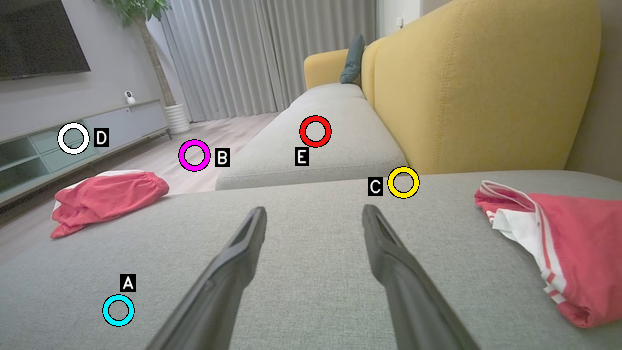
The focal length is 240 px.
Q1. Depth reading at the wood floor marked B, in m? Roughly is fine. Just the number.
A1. 2.2

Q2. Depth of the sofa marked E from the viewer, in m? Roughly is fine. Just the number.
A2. 0.8

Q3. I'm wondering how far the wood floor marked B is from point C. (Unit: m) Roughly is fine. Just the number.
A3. 2.2

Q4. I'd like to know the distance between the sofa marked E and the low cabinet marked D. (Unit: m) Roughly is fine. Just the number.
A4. 2.3

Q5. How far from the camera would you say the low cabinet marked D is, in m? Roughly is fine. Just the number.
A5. 1.9

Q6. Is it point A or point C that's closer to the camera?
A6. point A

